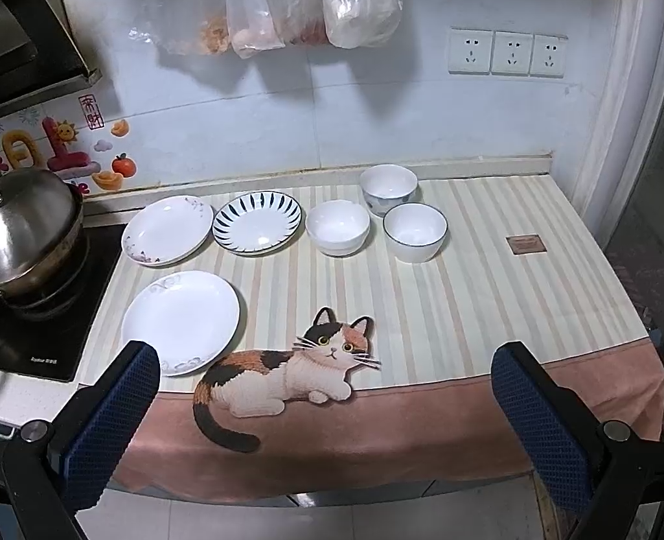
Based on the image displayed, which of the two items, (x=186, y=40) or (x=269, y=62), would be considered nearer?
(x=186, y=40)

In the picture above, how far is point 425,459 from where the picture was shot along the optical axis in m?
0.52

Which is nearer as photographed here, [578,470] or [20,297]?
[578,470]

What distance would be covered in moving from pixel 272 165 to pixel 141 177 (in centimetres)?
31.5

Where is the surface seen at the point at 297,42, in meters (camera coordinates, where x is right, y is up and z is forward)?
(-0.057, 0.376, 0.589)

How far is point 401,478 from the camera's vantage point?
557 millimetres

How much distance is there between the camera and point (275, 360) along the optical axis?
0.60 metres

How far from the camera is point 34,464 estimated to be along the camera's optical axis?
6.1 centimetres

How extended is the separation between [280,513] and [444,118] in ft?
3.94

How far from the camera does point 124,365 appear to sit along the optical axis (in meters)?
0.10

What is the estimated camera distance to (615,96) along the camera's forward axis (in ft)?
1.93

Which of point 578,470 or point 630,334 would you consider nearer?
point 578,470

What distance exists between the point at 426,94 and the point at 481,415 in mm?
594

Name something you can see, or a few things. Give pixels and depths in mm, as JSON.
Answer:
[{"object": "floral-edged white plate", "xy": [166, 231], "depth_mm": 823}, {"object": "plain white plate", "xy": [182, 321], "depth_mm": 657}, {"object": "blue-striped plate", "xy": [257, 222], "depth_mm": 817}]

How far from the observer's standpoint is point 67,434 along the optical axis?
73mm

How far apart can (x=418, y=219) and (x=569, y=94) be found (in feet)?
1.53

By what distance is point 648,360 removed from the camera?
0.52 m

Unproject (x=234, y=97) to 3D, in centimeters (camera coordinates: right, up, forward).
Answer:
(-19.1, 33.2, 71.2)
